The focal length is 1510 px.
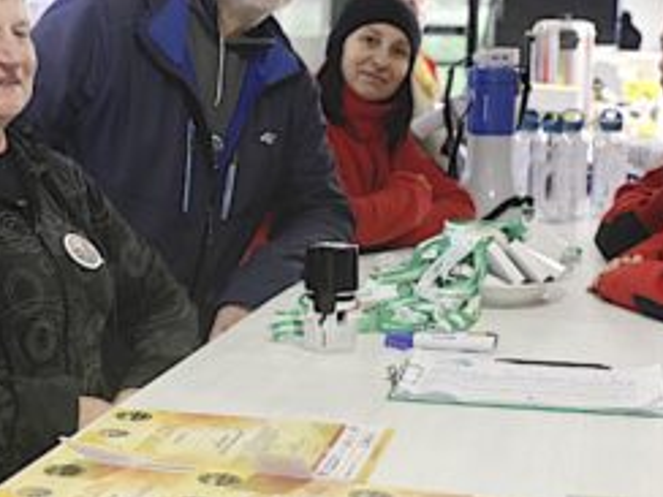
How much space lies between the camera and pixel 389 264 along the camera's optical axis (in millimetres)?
3182

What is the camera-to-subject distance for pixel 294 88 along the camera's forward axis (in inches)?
115

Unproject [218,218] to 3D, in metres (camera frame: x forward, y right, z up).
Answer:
(2.79, -0.21, 0.06)

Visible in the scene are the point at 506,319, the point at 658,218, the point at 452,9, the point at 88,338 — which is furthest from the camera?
the point at 452,9

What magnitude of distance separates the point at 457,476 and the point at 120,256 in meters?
0.81

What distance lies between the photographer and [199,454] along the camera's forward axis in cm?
166

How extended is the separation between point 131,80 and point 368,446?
1139 mm

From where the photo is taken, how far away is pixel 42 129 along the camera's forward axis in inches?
104

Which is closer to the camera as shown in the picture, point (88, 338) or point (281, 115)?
point (88, 338)

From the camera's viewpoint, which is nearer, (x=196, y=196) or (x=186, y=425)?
(x=186, y=425)

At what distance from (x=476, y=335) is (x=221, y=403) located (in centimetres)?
60

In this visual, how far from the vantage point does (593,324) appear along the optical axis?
2.64 m

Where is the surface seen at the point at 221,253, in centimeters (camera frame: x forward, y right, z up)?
(281, -21, -1)

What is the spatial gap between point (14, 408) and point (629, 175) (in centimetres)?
361

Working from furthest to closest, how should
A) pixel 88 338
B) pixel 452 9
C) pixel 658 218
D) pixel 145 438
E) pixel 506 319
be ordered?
pixel 452 9, pixel 658 218, pixel 506 319, pixel 88 338, pixel 145 438

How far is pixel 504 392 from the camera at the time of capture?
2030mm

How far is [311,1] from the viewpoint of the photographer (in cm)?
1882

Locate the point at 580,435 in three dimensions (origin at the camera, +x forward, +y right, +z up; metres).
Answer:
(1.83, 0.29, -0.22)

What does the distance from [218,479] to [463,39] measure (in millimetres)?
19651

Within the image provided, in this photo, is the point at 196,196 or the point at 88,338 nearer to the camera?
the point at 88,338

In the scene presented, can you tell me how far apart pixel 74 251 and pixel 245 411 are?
39 centimetres

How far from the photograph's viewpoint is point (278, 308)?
2628 millimetres

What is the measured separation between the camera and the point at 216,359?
7.25ft
